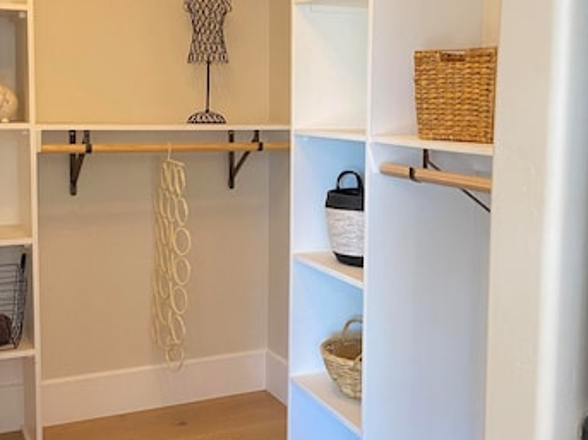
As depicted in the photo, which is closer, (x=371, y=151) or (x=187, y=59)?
(x=371, y=151)

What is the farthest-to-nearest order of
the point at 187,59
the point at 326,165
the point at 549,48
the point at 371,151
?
the point at 187,59
the point at 326,165
the point at 371,151
the point at 549,48

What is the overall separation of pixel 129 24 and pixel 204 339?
1.34 metres

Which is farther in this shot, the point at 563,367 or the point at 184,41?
the point at 184,41

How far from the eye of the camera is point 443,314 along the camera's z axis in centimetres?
239

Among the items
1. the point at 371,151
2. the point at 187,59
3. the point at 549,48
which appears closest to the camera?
the point at 549,48

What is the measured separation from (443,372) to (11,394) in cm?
180

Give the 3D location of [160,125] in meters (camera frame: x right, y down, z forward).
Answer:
(-0.48, -0.34, 3.09)

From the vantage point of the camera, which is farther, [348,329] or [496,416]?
[348,329]

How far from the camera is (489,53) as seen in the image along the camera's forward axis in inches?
74.2

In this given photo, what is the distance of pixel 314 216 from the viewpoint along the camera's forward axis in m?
2.70

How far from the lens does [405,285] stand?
232cm

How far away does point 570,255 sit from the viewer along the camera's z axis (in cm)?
103

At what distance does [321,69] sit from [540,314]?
171cm

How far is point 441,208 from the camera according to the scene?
2.34 m

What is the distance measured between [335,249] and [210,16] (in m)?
1.34

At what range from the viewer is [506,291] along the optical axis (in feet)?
3.61

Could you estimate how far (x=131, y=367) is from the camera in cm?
358

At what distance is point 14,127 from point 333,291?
1.20 m

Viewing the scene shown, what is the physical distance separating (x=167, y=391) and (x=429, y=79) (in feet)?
6.83

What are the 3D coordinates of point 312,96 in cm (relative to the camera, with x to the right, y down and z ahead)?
(6, -38, 264)

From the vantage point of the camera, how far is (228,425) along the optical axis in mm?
3413

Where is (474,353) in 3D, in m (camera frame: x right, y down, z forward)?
(0.52, 0.38, 2.45)
